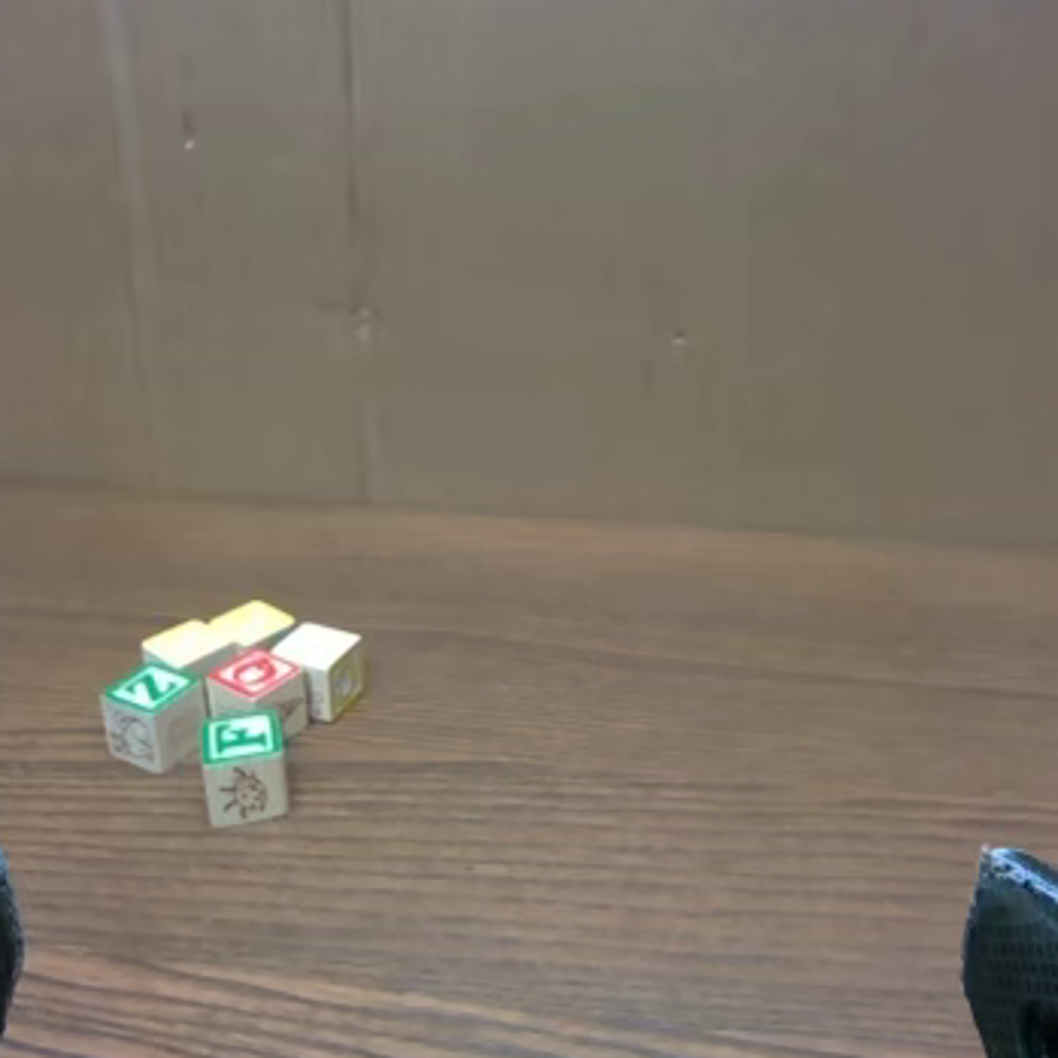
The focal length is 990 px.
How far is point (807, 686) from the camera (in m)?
0.458
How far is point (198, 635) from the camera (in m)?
0.443
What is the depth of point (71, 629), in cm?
50.5
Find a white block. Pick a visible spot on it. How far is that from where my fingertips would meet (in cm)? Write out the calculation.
Where the fingertips would meet: pixel (483, 902), depth ≈ 9.5 cm
White block: pixel (153, 701), depth ≈ 39.6 cm
Ahead = object depth - fingertip depth = 39.6 - 9.5 = 30.1 cm
Right of the fingertips ≈ -13.4 cm
Down from the fingertips ≈ 3.0 cm
Total distance = √(ahead² + right² + down²) = √(30.1² + (-13.4)² + 3.0²) = 33.1 cm
